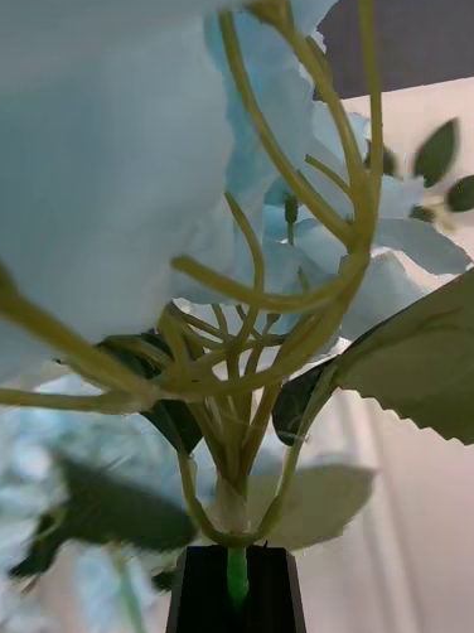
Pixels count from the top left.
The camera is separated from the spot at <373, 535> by 36 cm.
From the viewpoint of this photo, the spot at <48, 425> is 39 cm away.
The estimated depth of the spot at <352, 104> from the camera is 46 cm.
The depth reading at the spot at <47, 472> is 37 cm.
